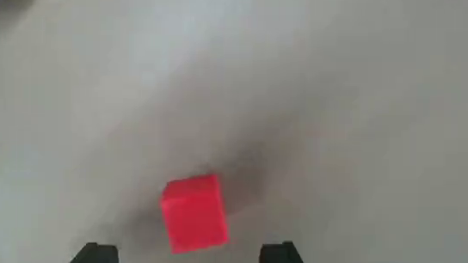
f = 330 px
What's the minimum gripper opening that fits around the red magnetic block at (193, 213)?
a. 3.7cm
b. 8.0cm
a
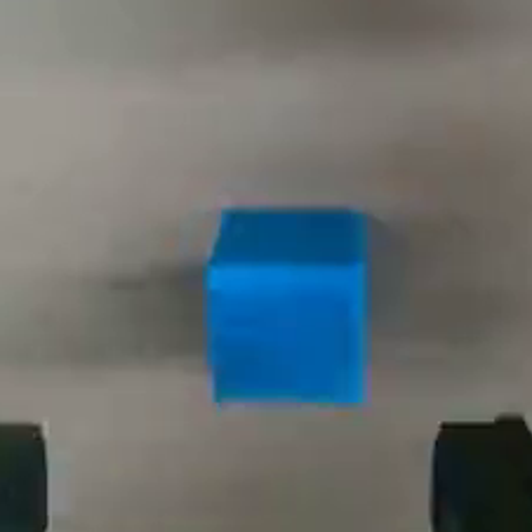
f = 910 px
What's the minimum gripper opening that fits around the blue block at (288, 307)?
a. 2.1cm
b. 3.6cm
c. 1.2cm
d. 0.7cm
b
